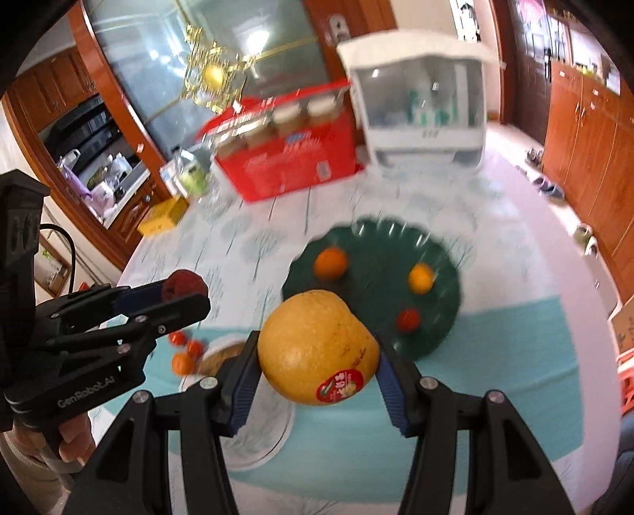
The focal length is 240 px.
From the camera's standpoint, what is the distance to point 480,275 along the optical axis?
29.0 centimetres

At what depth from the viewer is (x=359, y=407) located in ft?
0.805

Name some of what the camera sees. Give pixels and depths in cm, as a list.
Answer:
- large yellow pomelo [317,351]: 8.9 cm
- plate [377,241]: 36.4 cm

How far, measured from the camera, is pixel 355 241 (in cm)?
37.5

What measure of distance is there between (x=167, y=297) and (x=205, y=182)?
0.614 meters

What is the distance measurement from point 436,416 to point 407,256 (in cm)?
29.8

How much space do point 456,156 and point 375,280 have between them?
340 millimetres

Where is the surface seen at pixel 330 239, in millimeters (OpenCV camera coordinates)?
(19, -53, 381)

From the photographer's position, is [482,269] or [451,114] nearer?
[482,269]

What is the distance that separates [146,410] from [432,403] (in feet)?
0.313

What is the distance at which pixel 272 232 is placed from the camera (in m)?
0.469

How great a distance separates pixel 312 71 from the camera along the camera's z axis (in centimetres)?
46.7

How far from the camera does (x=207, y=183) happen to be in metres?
0.627

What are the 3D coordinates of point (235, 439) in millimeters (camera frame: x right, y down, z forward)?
(-109, 222, 251)

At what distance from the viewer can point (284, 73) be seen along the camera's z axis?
471 millimetres

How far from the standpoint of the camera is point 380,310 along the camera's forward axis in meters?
0.302

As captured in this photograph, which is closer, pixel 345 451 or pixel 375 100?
pixel 345 451

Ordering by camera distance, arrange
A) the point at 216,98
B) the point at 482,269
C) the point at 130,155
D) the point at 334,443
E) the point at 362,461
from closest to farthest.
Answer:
the point at 362,461, the point at 334,443, the point at 482,269, the point at 216,98, the point at 130,155
